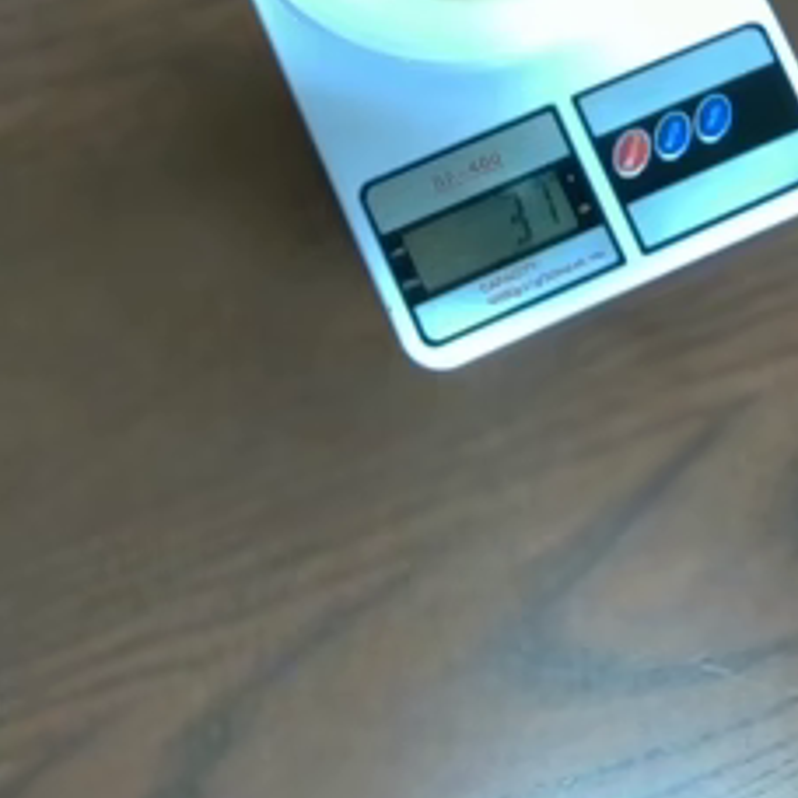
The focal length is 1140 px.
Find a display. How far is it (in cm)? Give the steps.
Location: (516, 218)
Endpoints: (415, 264), (565, 196)
Size in the image = √((565 - 415)² + (264 - 196)²) = 165 px
Physical size ≈ 5.1 cm
Depth = focal length × physical size / size in the image = 1140 × 5.1 / 165 = 35.2 cm
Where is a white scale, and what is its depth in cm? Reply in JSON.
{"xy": [572, 131], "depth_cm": 35.8}
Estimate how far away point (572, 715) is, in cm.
33.5
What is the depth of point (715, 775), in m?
0.332
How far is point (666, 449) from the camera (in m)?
0.355
